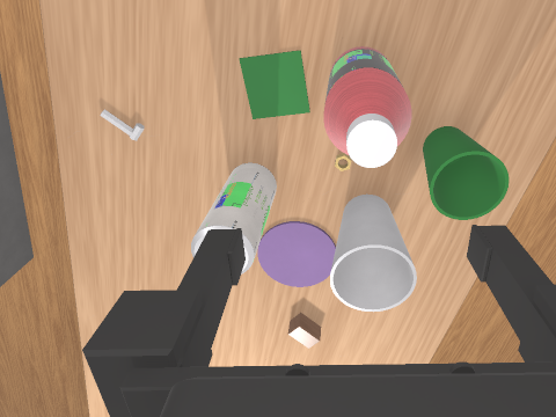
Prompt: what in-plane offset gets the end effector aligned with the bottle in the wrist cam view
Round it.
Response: 1 centimetre right, then 2 centimetres up

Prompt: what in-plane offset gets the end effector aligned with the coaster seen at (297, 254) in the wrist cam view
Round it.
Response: 5 centimetres left, then 19 centimetres down

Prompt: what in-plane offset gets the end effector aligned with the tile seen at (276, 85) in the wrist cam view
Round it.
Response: 6 centimetres left, then 1 centimetre up

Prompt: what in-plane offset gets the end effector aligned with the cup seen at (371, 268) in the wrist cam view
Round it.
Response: 4 centimetres right, then 17 centimetres down

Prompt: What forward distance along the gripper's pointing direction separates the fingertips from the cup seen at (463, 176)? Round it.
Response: 24 centimetres

